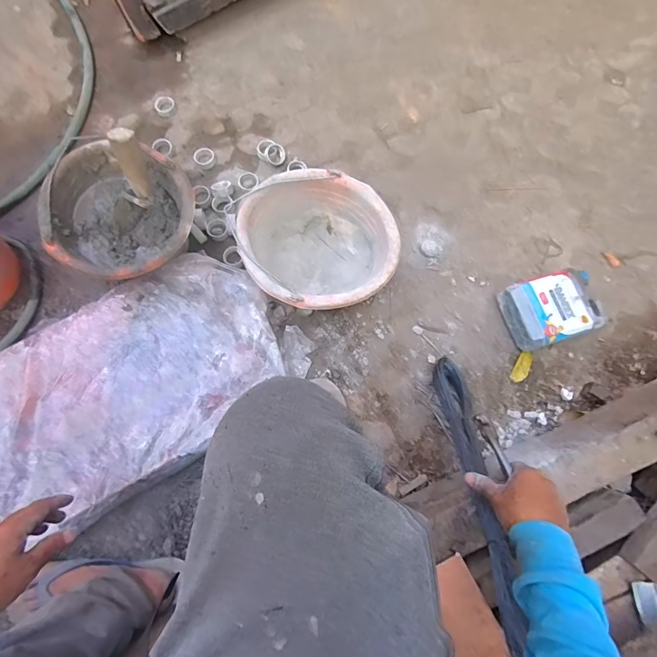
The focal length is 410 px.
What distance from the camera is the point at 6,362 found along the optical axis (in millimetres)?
695

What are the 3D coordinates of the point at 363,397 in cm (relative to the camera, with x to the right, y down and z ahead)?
(6.5, 12.7, 75.6)

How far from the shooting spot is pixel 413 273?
2.704ft

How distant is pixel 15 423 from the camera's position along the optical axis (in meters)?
0.669

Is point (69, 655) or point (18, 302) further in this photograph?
point (18, 302)

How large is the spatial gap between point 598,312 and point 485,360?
0.221m

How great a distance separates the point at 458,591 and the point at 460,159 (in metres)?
0.822

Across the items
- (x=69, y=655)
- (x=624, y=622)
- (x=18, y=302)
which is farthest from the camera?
(x=18, y=302)

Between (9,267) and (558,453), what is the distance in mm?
1015

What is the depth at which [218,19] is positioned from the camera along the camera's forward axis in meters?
0.938

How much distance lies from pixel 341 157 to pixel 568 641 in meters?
0.853

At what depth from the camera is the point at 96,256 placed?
0.700 m

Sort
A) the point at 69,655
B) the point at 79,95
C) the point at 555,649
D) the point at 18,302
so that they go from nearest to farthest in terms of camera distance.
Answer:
the point at 555,649 → the point at 69,655 → the point at 18,302 → the point at 79,95

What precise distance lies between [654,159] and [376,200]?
0.732 m

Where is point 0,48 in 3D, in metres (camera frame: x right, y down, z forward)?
(-0.714, -0.610, 0.895)

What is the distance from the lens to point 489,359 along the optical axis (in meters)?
0.792

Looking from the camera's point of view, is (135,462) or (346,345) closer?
(135,462)

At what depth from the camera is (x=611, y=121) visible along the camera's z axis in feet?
3.101

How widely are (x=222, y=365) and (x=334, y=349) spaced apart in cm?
21.1

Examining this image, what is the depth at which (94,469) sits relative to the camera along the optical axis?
0.654 metres

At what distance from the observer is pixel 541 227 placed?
0.872 meters

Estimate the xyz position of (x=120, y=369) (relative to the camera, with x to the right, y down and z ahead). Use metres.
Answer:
(-0.354, 0.070, 0.700)

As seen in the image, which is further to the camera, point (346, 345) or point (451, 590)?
point (346, 345)
